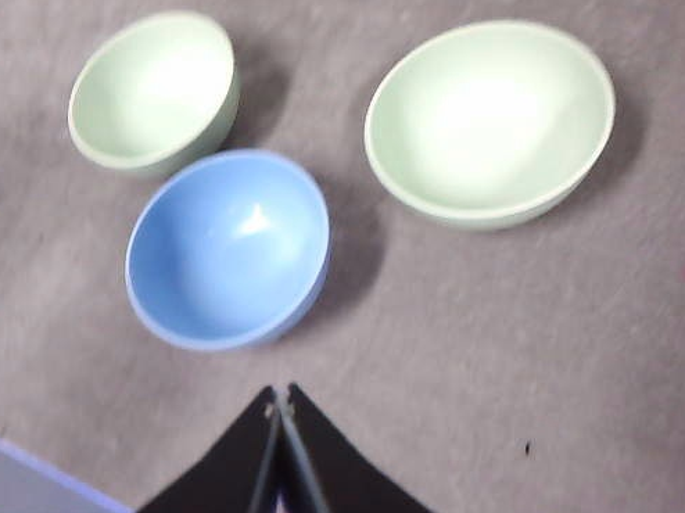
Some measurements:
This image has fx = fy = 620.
Prompt: Does the right side of the frame lie nearer to the blue bowl at (229, 244) than the left side does?
Response: no

Prompt: If the blue bowl at (229, 244) were knocked straight sideways toward the closer of the photo's left and right edges, which edge would it head for, left or right?
Response: left

Prompt: Which border of the image, left or right, is farther from the top bowl at (490, 122)?
Response: left

